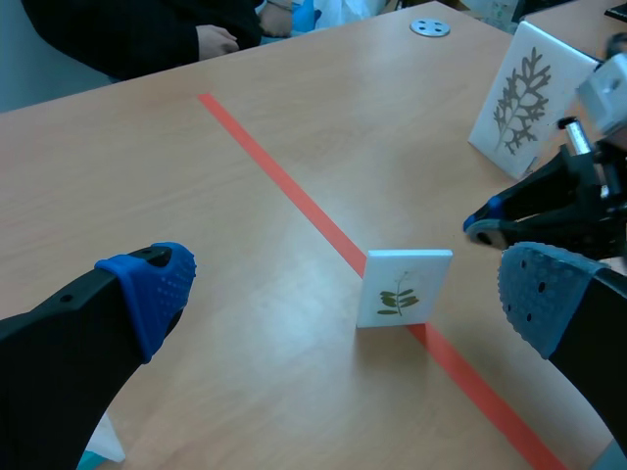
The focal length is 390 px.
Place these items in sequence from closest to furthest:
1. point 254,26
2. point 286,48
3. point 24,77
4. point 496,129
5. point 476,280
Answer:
point 476,280, point 496,129, point 286,48, point 24,77, point 254,26

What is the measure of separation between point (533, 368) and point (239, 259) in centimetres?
26.7

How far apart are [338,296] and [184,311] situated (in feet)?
0.435

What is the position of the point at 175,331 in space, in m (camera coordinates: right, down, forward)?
(-0.116, 0.074, 0.315)

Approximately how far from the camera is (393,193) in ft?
1.378

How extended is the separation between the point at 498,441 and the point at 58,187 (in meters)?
0.470

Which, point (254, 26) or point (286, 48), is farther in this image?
point (254, 26)

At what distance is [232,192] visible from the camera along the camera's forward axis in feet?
1.345

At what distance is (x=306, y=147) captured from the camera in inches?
18.02

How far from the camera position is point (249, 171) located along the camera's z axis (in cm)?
42.9

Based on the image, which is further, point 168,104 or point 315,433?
point 168,104

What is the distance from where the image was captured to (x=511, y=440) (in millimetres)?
277

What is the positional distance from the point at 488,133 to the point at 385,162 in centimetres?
12.9

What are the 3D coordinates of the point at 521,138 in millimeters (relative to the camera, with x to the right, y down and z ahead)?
(226, -115, 423)

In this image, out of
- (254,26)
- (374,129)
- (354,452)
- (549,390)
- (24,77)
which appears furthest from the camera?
(254,26)

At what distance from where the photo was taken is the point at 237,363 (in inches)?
11.89

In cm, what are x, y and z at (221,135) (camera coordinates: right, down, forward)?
(-11.5, -12.9, 46.4)

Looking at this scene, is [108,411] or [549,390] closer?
[108,411]

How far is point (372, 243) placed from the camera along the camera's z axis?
1.240ft

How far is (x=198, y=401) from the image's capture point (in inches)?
11.15

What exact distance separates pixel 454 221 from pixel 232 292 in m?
0.234

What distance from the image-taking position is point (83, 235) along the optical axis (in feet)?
1.206

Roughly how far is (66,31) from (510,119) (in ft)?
2.397
